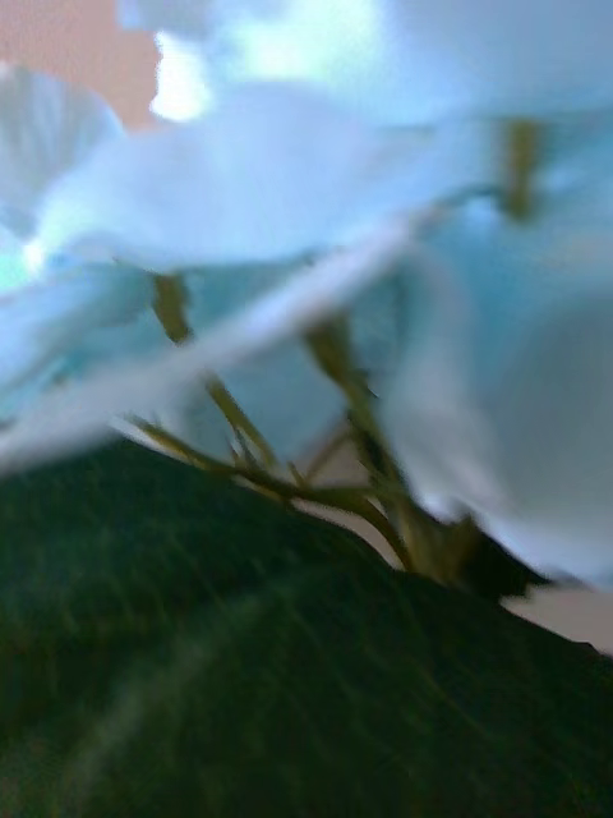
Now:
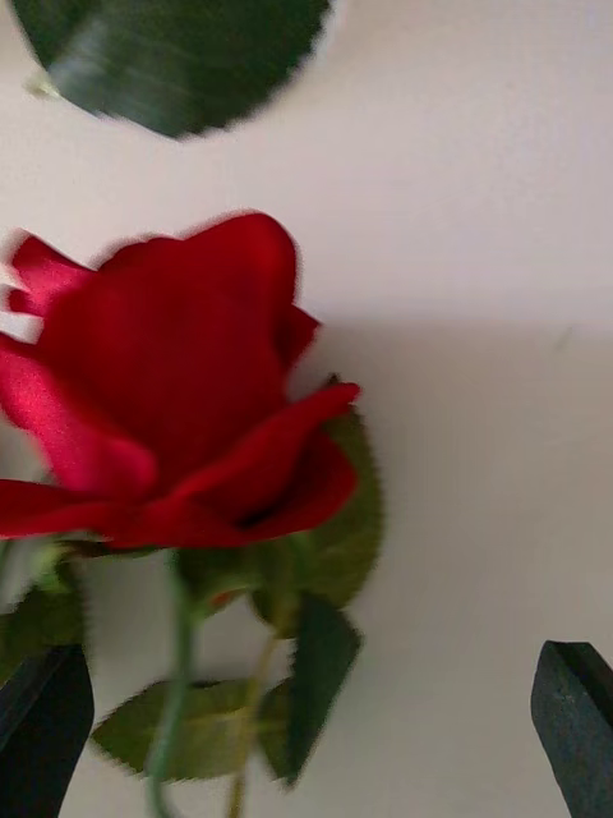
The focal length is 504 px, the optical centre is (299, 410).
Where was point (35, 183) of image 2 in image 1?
out of view
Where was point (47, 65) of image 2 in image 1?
out of view
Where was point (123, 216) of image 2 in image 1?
out of view
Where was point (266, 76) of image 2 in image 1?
out of view
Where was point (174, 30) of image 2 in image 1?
out of view
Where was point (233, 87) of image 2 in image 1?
out of view
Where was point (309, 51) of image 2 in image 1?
out of view
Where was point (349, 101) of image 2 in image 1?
out of view
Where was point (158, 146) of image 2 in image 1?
out of view
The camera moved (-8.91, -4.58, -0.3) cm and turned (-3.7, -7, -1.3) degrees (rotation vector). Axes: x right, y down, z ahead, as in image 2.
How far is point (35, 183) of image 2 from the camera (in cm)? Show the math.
In image 1: out of view, so can't triangulate
Depth by eye ≈ 16.2 cm
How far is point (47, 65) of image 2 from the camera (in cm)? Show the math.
In image 1: out of view, so can't triangulate
Depth by eye ≈ 15.1 cm
